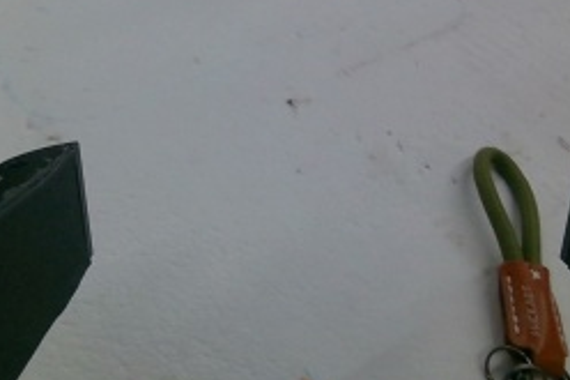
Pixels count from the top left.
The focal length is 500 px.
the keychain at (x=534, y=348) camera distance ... 0.175 m
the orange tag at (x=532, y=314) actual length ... 0.038 m
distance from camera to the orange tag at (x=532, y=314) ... 0.182 m
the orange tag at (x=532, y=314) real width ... 0.021 m
